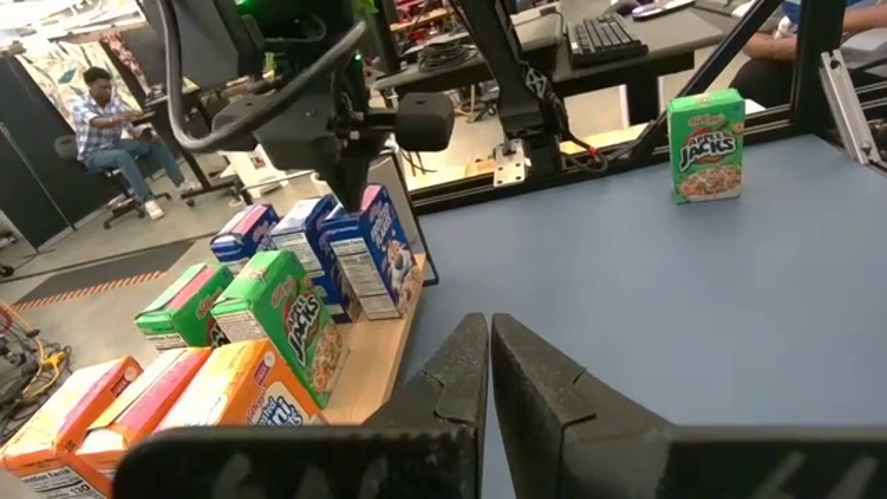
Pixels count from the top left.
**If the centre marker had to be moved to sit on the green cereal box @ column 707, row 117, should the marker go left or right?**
right

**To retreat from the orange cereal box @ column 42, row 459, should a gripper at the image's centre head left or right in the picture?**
right

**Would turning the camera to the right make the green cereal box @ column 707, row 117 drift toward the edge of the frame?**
no

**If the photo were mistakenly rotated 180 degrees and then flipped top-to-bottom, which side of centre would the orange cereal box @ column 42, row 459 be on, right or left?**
right

